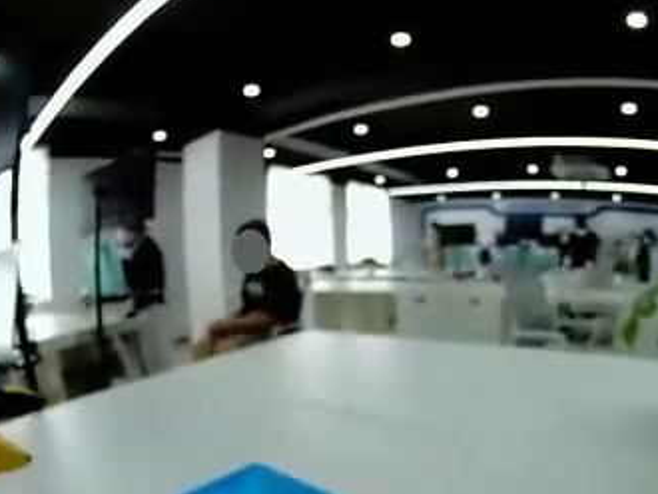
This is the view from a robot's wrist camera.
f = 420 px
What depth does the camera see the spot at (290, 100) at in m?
Maybe 4.00 metres.

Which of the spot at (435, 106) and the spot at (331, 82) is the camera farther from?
The spot at (435, 106).

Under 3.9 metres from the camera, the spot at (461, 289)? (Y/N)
Y

